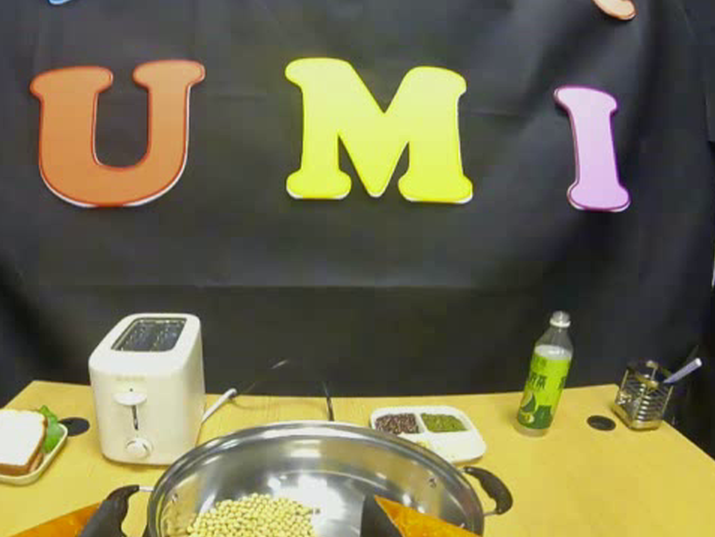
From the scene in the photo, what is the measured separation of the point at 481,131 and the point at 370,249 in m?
0.34

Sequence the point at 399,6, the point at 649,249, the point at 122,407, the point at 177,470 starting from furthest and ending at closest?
the point at 649,249 → the point at 399,6 → the point at 122,407 → the point at 177,470

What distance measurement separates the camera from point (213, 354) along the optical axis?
829 millimetres

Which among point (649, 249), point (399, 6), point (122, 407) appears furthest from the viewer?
point (649, 249)

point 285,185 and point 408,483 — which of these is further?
point 285,185

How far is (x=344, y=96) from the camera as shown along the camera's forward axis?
0.81 m

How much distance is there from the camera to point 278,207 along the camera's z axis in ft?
2.68

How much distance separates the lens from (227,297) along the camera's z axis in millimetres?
821

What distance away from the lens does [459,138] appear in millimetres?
870

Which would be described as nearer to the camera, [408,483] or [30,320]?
[408,483]

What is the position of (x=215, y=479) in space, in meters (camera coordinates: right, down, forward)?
(-0.117, 0.210, 0.368)

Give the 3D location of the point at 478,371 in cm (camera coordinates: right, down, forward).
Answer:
(25.7, 23.1, 94.7)

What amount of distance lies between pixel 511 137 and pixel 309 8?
46.6 cm

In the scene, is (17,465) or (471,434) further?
(471,434)

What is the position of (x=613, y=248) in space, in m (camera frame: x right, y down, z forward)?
(0.574, -0.061, 0.955)

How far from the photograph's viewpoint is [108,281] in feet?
2.50

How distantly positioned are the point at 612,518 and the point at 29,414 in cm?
78.2

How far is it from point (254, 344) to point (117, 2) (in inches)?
30.63

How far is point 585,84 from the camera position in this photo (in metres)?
0.88

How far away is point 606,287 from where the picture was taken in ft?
3.17

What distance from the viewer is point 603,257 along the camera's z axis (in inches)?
37.47

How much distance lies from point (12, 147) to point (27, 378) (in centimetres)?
51.4

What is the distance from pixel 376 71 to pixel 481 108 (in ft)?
0.70
